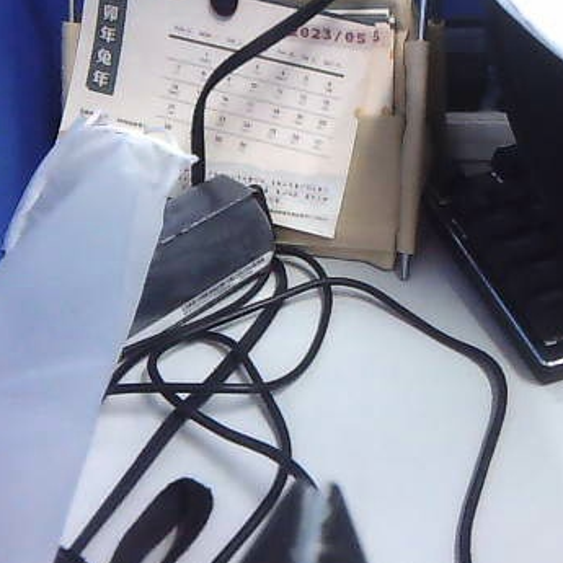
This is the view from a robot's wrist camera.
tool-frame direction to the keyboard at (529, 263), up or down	down
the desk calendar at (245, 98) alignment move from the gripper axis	left by 7 centimetres, down by 7 centimetres
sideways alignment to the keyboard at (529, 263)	right by 8 centimetres
